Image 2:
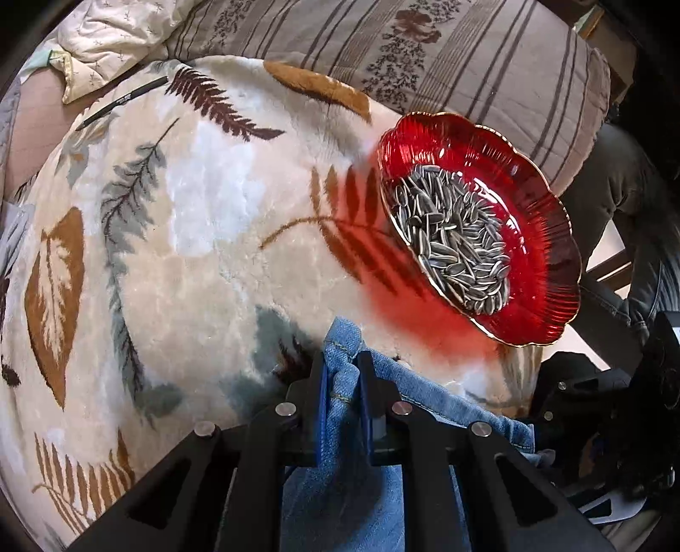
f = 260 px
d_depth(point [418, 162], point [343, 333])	0.056 m
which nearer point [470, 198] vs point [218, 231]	point [218, 231]
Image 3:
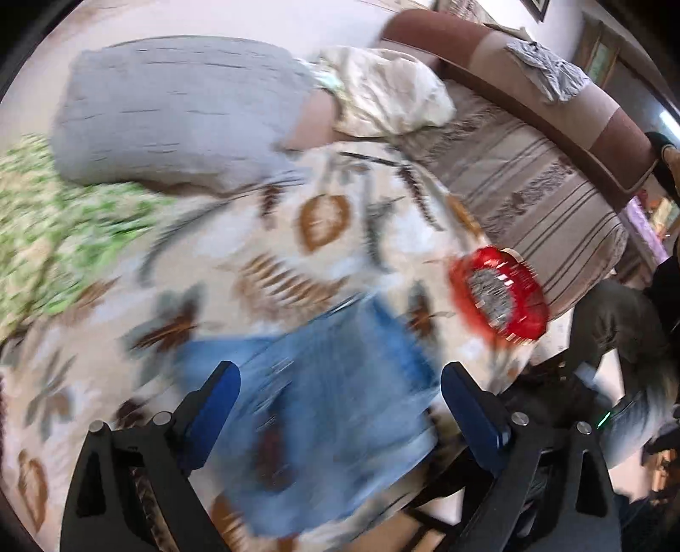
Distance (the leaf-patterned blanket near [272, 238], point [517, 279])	0.481 m
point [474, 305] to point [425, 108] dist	0.566 m
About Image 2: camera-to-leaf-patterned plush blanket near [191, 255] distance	0.155 m
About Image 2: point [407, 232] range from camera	0.171 m
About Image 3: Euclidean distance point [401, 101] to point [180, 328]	0.761 m
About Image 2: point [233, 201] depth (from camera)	0.171 m
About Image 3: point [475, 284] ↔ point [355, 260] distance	0.229 m
